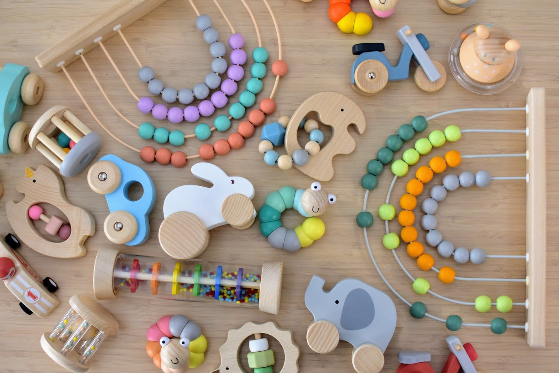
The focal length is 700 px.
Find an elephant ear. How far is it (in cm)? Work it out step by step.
Position in the image: (357, 310)
Edges: (351, 330), (364, 289)
Span in the image = sqrt((364 - 351)^2 + (330 - 289)^2) = 43 px
Real span: about 4.5 cm
Distance = focal length * real span / span in the image = 700 * 4.5 / 43 = 73.3 cm
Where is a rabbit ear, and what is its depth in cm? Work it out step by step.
Position in the image: (208, 172)
Edges: (190, 168), (228, 177)
Span in the image = sqrt((228 - 190)^2 + (177 - 168)^2) = 39 px
Real span: about 4.2 cm
Distance = focal length * real span / span in the image = 700 * 4.2 / 39 = 75.4 cm
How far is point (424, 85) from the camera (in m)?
0.79
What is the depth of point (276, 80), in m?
0.79
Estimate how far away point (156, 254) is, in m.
0.78
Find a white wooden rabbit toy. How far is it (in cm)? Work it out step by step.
Position in the image: (204, 210)
Edges: (160, 243), (245, 179)
Span in the image = sqrt((245 - 160)^2 + (243 - 179)^2) = 106 px
Real span: about 11.5 cm
Distance = focal length * real span / span in the image = 700 * 11.5 / 106 = 75.9 cm
